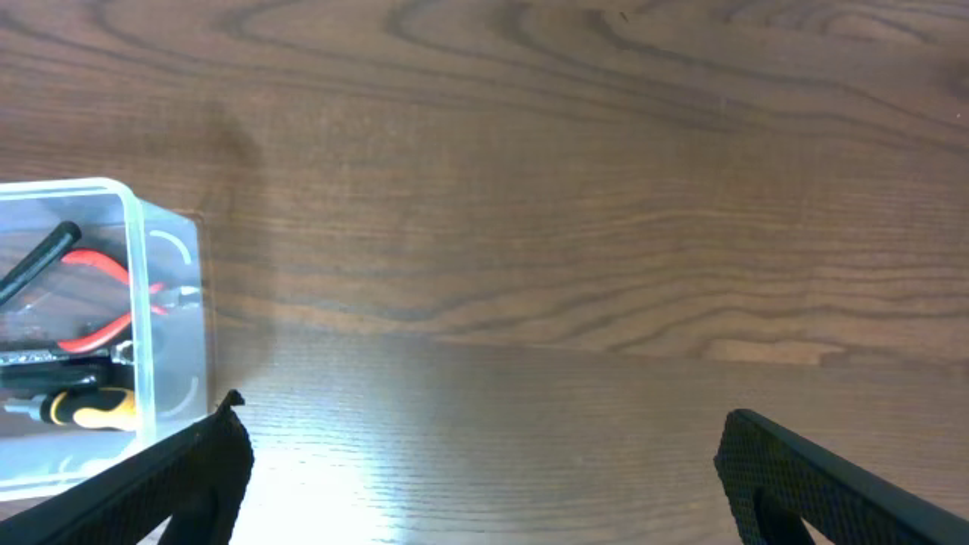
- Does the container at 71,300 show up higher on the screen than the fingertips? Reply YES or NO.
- YES
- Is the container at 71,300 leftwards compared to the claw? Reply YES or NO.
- YES
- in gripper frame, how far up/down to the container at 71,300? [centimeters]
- down: 11.1 centimeters
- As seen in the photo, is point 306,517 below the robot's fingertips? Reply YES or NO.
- YES
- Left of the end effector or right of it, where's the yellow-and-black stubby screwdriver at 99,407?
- left
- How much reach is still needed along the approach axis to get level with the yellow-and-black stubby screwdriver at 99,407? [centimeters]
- 20.4 centimeters
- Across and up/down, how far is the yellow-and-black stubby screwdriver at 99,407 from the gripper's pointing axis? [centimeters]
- left: 27.6 centimeters, down: 16.5 centimeters
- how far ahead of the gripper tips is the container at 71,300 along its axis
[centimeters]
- 26.8 centimeters
